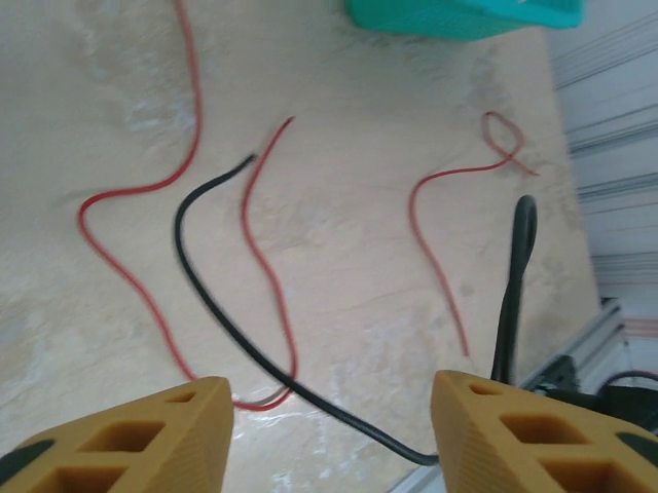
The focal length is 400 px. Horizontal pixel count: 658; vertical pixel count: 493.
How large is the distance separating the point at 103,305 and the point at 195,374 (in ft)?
0.218

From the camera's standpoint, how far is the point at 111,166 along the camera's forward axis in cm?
22.4

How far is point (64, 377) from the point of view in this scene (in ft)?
0.656

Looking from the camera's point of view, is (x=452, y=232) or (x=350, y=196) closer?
(x=350, y=196)

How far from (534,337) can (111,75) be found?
495 millimetres

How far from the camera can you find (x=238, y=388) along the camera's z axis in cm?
25.3

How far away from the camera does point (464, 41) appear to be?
45.4 centimetres

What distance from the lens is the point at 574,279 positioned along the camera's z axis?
0.559 m

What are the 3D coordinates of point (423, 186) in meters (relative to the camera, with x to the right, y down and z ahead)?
(0.094, -0.055, 0.383)

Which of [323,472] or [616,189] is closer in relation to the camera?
[323,472]

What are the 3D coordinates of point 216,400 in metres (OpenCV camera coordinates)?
(-0.023, 0.033, 0.083)

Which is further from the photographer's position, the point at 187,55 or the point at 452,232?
the point at 452,232

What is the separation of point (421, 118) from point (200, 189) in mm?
240

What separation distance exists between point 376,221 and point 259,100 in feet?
0.445

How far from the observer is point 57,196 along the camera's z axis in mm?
206

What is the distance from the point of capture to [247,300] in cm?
26.4

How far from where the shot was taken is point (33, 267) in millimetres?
197
